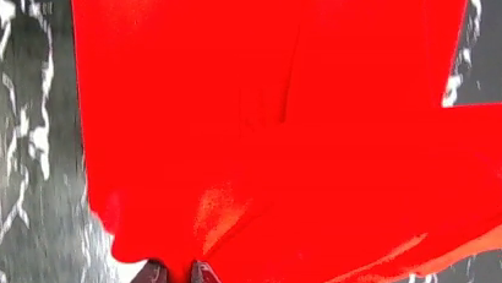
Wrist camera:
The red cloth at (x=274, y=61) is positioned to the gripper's right.
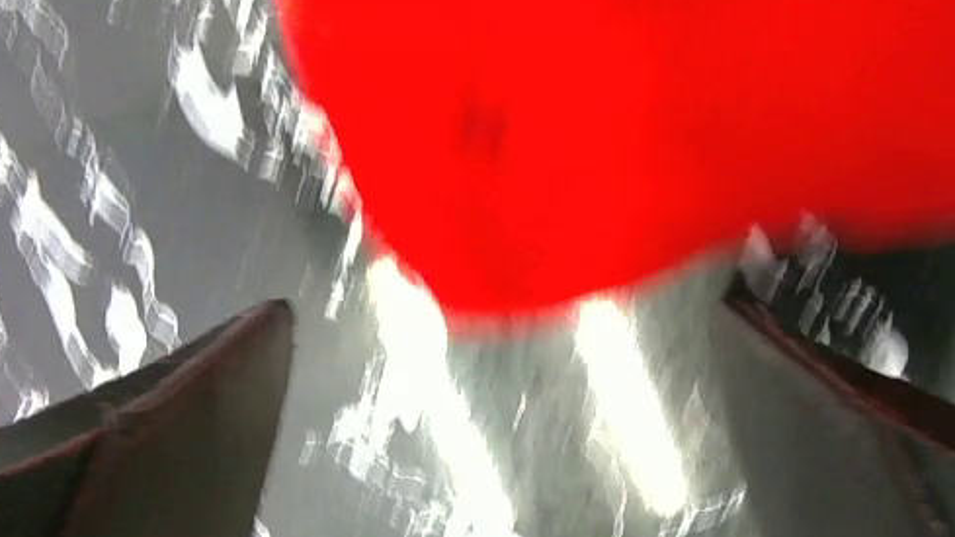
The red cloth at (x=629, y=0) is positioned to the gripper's right.
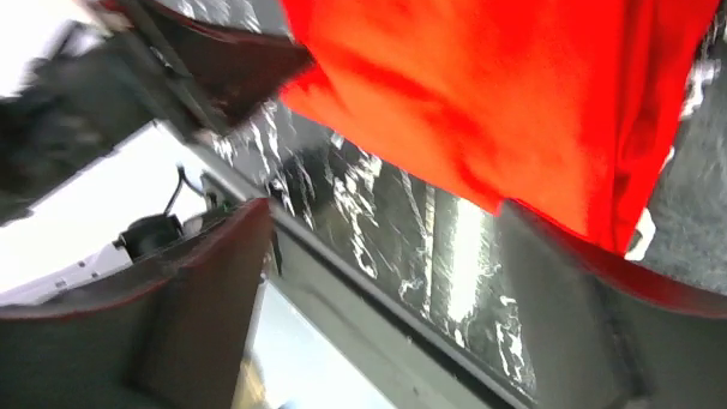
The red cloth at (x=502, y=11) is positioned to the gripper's right.
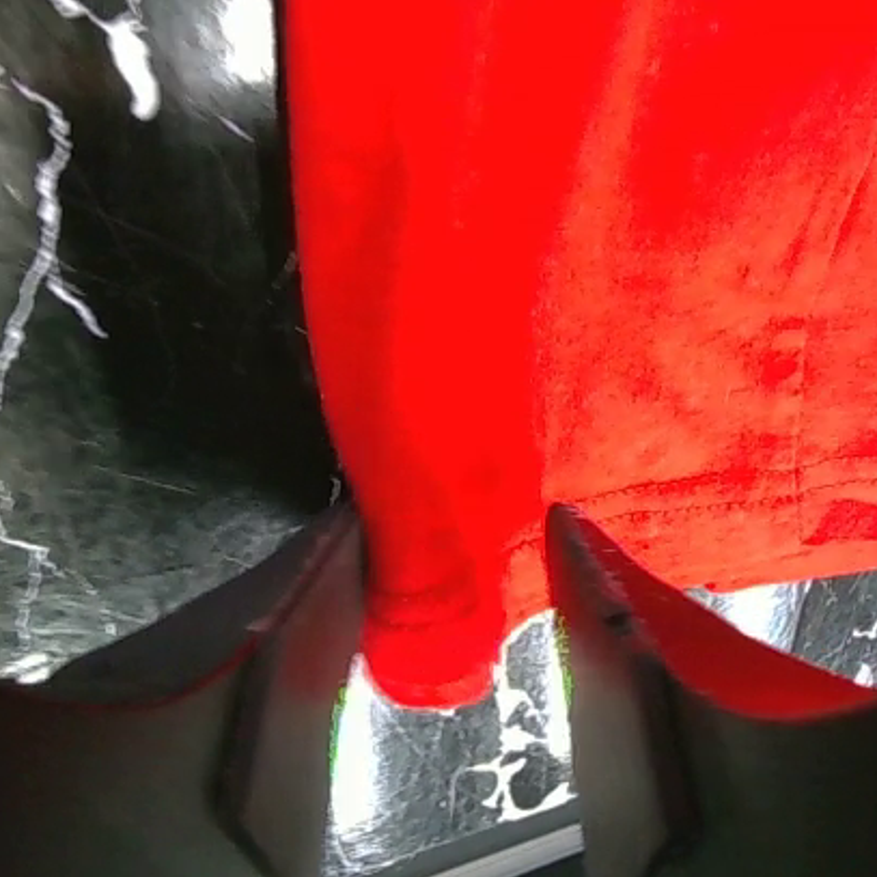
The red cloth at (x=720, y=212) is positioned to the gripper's right.
